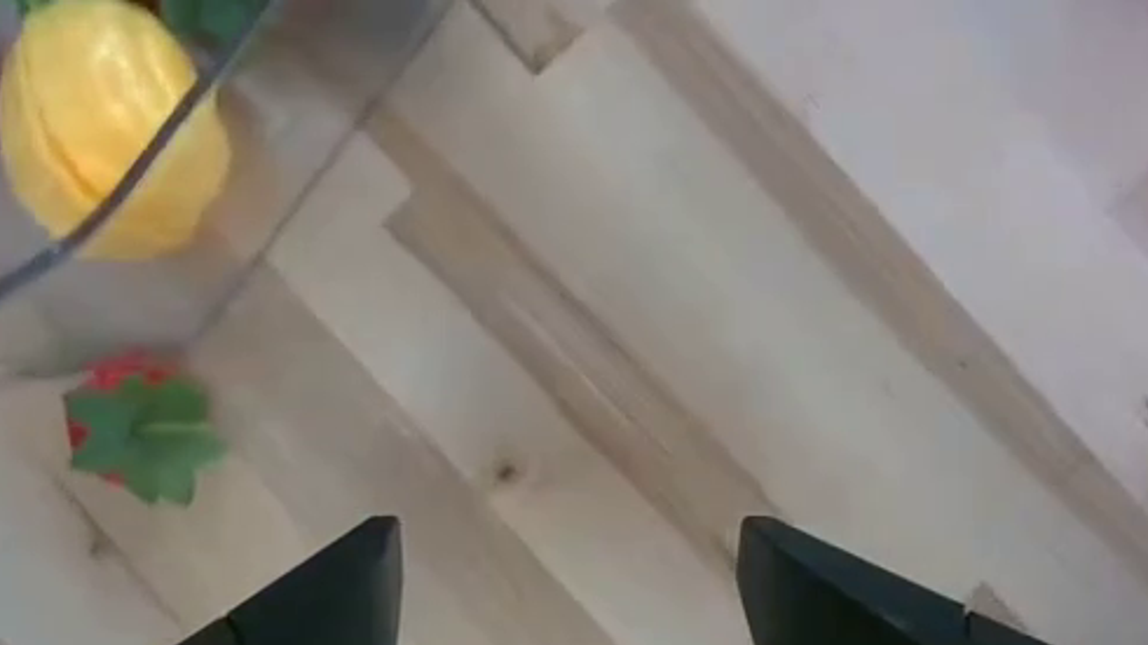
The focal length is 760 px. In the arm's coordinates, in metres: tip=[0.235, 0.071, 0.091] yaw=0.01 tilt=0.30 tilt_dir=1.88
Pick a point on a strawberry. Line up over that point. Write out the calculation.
Strawberry: at (144, 423)
Where the gripper would land: (592, 462)
Gap right in the picture ≈ -0.113 m
Gap up in the picture ≈ 0.012 m
Picture right, in the arm's axes = (cos(yaw), sin(yaw)) = (cos(0.01), sin(0.01)) = (1.000, 0.010)
Picture up, in the arm's axes = (-sin(yaw), cos(yaw)) = (-0.010, 1.000)
Move = gap right × picture right + gap up × picture up = -0.113 × (1.000, 0.010) + 0.012 × (-0.010, 1.000) = (-0.113, 0.011) m
New position = tip + move = (0.235, 0.071) + (-0.113, 0.011) = (0.122, 0.082) m
Length of the move = √((-0.113)² + 0.011²) = 0.114 m
Already lined up (within 0.02 m)? 0.114 ≥ 0.02, so no
